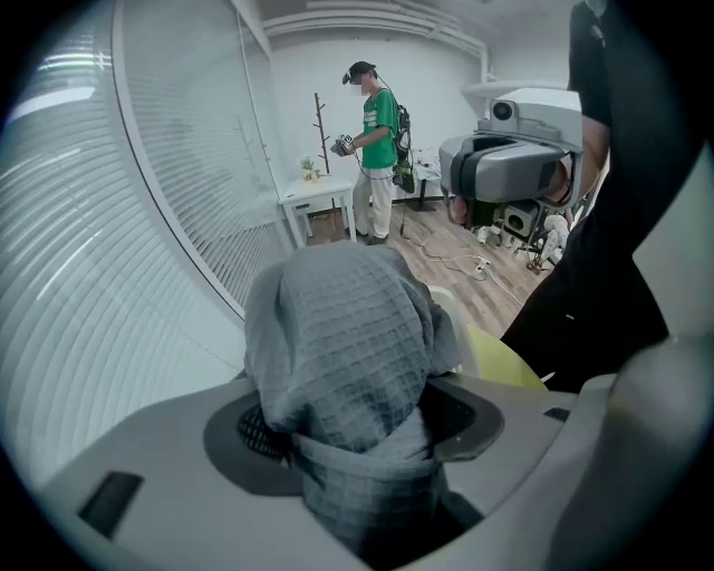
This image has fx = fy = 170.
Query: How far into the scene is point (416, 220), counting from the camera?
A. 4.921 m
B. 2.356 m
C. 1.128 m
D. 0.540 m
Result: B
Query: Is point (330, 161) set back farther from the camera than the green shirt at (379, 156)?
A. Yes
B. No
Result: A
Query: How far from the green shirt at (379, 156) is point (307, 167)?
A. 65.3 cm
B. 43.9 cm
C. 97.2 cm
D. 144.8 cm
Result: A
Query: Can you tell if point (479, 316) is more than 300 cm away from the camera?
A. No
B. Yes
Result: A
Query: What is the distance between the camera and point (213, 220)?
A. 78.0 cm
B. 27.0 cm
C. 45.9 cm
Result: C
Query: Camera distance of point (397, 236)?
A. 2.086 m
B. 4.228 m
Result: A
